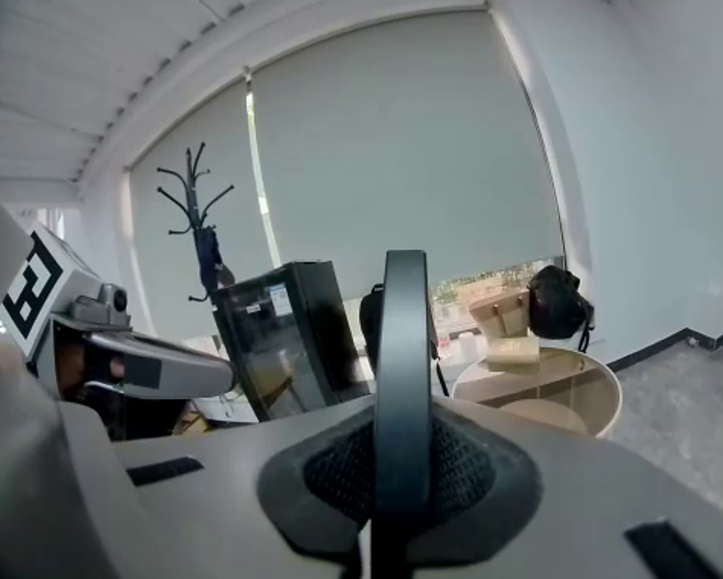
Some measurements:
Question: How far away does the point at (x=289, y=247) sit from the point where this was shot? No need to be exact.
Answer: about 57 inches

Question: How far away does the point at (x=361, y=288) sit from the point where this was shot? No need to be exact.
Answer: about 55 inches

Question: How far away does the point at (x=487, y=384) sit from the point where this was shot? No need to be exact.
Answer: about 35 inches

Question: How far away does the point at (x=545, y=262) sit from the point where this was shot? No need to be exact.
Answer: about 46 inches

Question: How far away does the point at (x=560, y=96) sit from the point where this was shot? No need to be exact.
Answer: about 28 inches

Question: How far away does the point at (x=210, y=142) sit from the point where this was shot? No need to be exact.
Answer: about 58 inches

